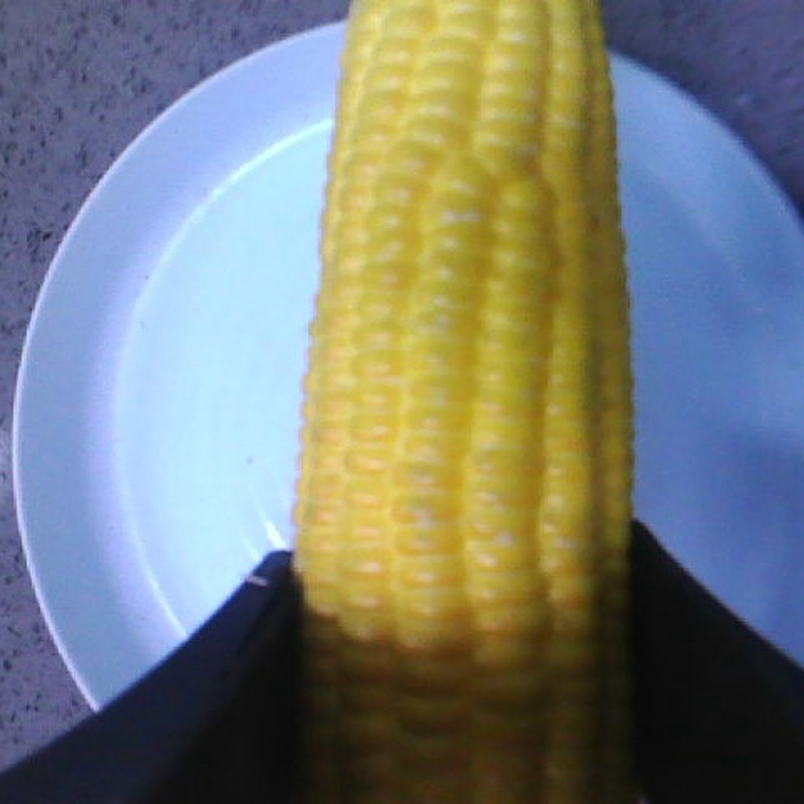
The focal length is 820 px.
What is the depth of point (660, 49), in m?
0.192
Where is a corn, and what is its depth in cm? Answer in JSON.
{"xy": [463, 515], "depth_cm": 9.1}
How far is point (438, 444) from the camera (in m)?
0.093
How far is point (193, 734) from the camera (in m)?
0.068
